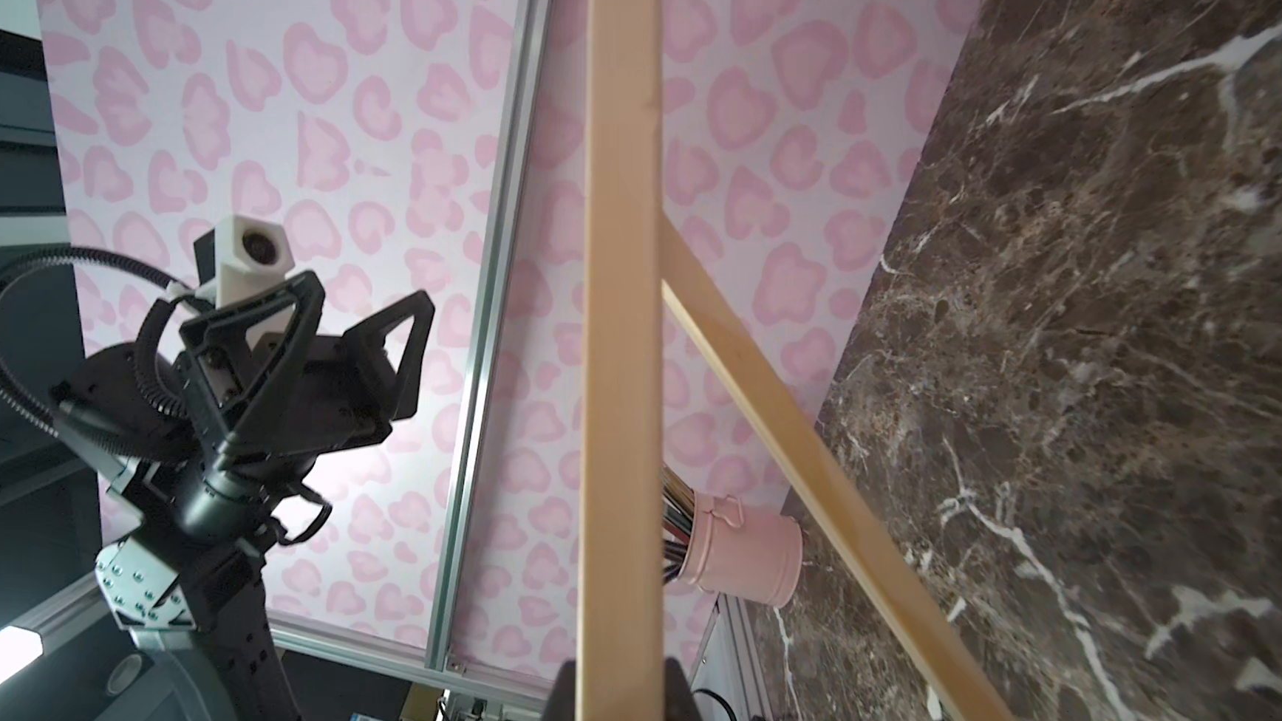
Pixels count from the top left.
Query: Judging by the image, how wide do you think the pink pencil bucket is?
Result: about 112 millimeters
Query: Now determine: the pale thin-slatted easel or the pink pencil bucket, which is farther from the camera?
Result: the pink pencil bucket
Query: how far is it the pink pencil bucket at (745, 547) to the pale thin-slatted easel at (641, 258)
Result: about 458 millimeters
